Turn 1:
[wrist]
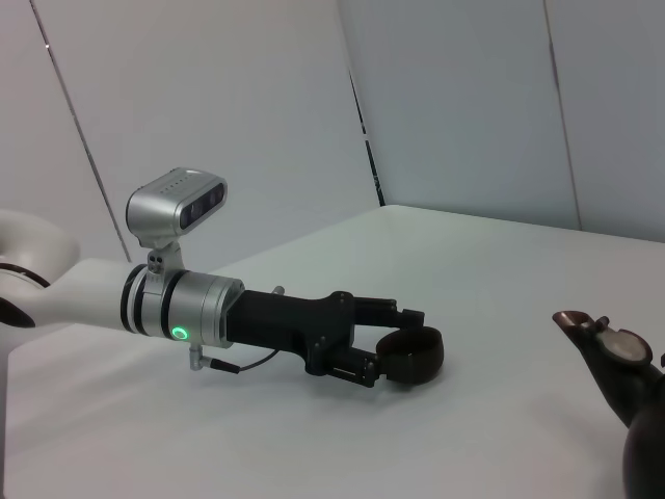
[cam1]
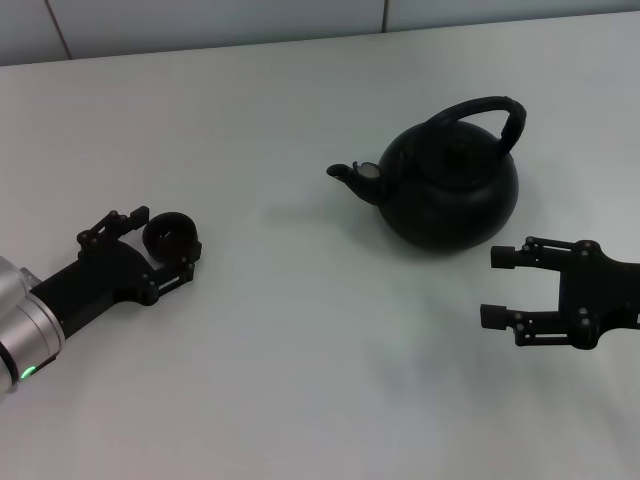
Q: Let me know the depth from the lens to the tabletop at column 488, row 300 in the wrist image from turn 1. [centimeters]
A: It's roughly 58.2 centimetres from the lens.
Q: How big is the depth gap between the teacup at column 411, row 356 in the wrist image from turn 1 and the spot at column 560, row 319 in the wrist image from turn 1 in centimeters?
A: by 15.2 centimetres
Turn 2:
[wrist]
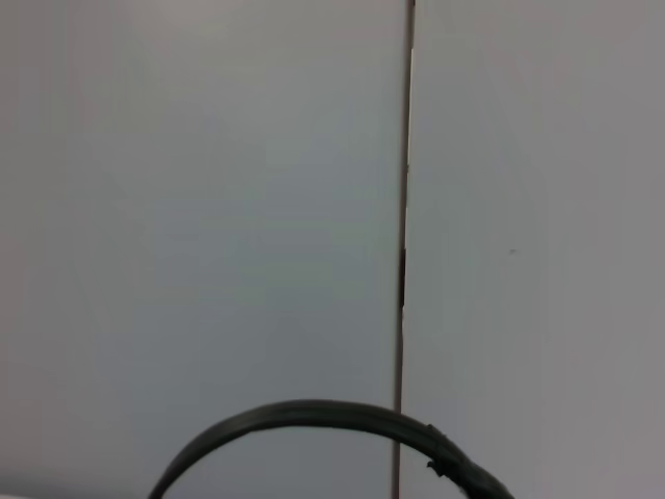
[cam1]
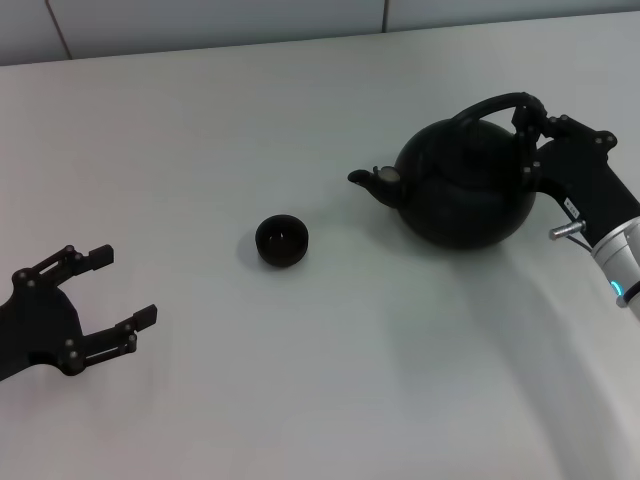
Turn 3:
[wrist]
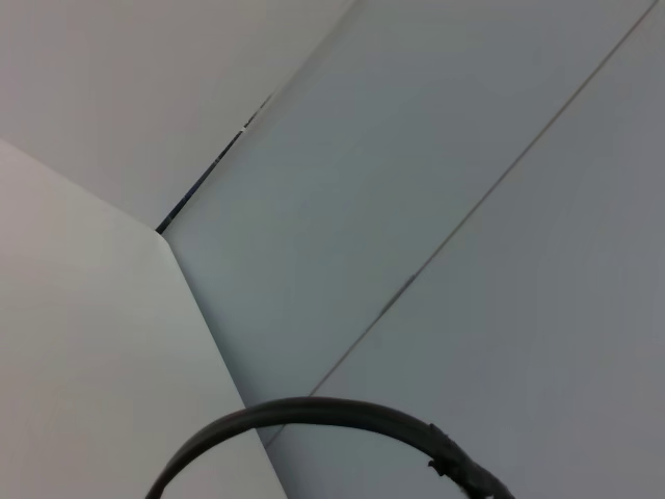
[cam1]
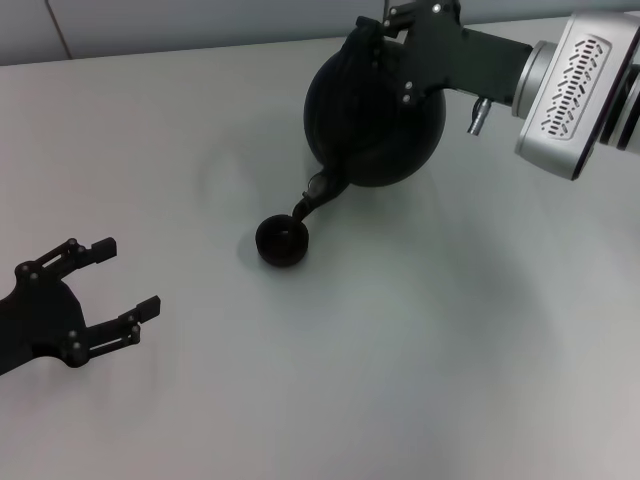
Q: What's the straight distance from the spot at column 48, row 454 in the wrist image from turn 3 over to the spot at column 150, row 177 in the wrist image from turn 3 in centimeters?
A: ~50.0 centimetres
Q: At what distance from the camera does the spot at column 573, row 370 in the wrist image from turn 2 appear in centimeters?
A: Depth: 42.7 centimetres.
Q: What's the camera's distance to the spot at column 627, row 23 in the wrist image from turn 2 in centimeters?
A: It's about 42.5 centimetres away.
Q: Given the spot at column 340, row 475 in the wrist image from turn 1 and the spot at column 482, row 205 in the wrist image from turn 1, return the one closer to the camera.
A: The spot at column 340, row 475 in the wrist image from turn 1 sits closer.
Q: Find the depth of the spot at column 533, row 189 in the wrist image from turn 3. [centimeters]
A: Close to 51.0 centimetres.
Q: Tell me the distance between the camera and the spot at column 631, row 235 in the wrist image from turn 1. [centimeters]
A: Estimated at 65.8 centimetres.
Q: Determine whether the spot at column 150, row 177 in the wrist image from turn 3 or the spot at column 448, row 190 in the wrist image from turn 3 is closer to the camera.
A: Looks like the spot at column 448, row 190 in the wrist image from turn 3.
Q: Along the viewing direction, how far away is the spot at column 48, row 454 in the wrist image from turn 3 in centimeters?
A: I'd say 35.7 centimetres.
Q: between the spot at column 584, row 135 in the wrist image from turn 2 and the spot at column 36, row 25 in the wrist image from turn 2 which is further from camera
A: Probably the spot at column 36, row 25 in the wrist image from turn 2.
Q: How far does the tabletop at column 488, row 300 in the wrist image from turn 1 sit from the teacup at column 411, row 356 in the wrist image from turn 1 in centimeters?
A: 14.8 centimetres
